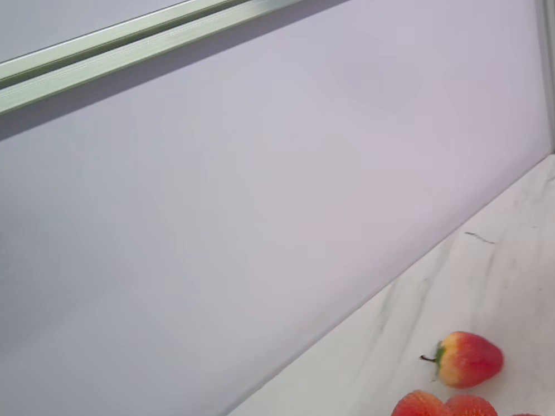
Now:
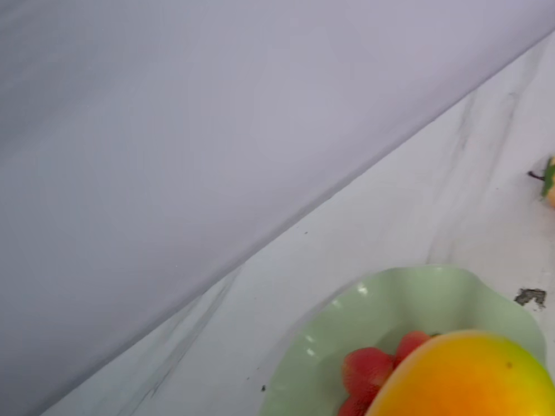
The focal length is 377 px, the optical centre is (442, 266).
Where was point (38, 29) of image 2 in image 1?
[2, 289]
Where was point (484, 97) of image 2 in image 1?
[403, 283]
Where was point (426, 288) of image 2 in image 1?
out of view
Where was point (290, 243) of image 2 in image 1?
out of view
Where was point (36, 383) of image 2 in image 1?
out of view
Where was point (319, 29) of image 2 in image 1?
[250, 253]
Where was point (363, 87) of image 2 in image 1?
[293, 289]
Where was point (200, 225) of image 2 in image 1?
out of view
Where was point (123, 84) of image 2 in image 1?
[69, 318]
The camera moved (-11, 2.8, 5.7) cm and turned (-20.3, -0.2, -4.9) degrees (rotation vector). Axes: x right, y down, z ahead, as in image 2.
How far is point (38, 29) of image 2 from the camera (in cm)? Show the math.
Match in image 1: (2, 289)
Lens distortion: small, but non-square pixels can throw off triangulation
Depth by eye ≈ 28.7 cm
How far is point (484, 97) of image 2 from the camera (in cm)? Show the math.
Match in image 1: (403, 283)
Lens distortion: small, but non-square pixels can throw off triangulation
Depth by eye ≈ 51.9 cm
